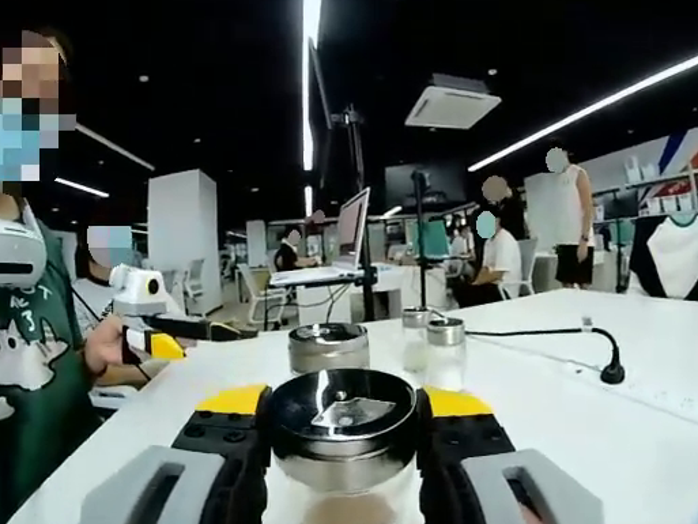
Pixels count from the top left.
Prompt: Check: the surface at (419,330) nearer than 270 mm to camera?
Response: no

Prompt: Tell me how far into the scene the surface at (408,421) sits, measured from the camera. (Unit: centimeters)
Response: ~8.1 cm

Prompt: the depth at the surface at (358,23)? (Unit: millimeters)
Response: ~1705 mm

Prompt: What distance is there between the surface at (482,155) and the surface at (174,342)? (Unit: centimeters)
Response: ~502.5 cm

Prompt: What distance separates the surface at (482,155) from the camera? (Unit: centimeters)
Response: ~424.7 cm

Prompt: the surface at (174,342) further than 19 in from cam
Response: no

